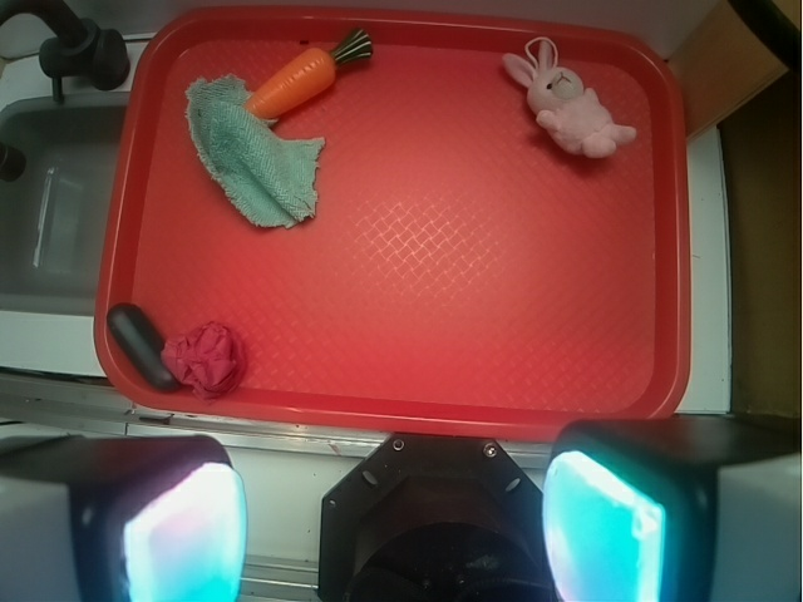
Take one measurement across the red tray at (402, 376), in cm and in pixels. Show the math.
True size ≈ 41.0 cm
Edge pixels: (111, 199), (687, 243)
Size in pixels = √((687 - 111)² + (243 - 199)²) = 578 px
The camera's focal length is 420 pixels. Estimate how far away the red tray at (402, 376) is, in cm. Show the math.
Distance = focal length × true size / size in pixels = 420 × 41.0 / 578 = 29.8 cm
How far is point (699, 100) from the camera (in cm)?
27.8
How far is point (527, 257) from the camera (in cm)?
29.1
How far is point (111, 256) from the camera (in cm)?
28.1
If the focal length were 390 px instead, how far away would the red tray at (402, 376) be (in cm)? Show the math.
Distance = focal length × true size / size in pixels = 390 × 41.0 / 578 = 27.7 cm
